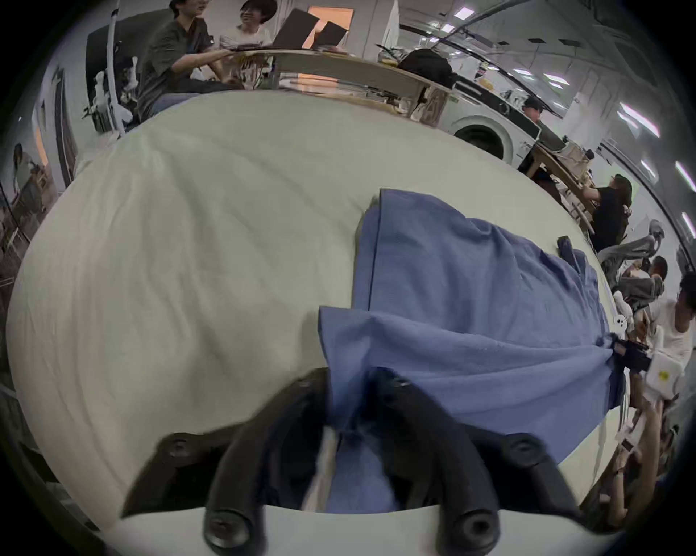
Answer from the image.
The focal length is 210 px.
**Find how much deeper the surface at x=491, y=201 is than the surface at x=431, y=258 in this image. Measure in cm.**
Approx. 15.2 centimetres

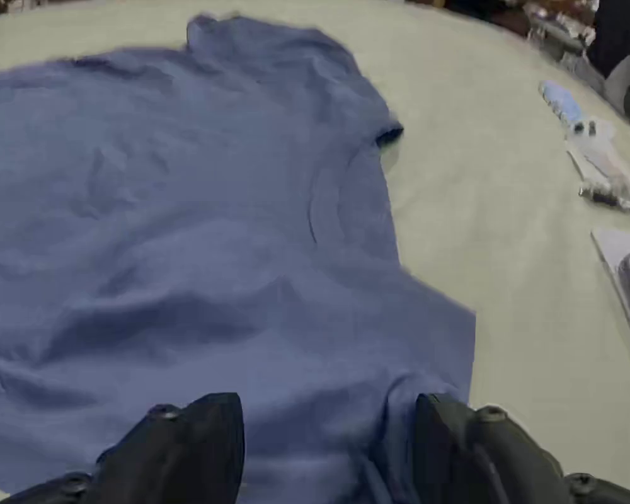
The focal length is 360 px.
**Find how much deeper the surface at x=532, y=317 is than the surface at x=217, y=339 in this image. Measure in cm.**
Approx. 3.5 centimetres

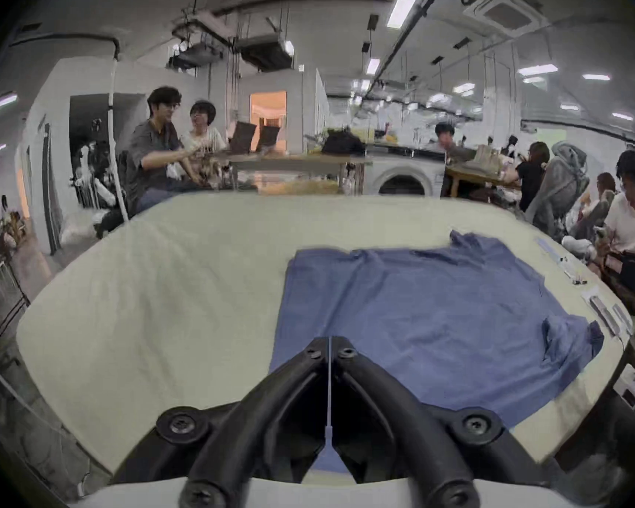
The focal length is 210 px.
**Find how much deeper the surface at x=273, y=237 is than the surface at x=306, y=370 in this image. Measure in cm.**
Approx. 31.5 centimetres

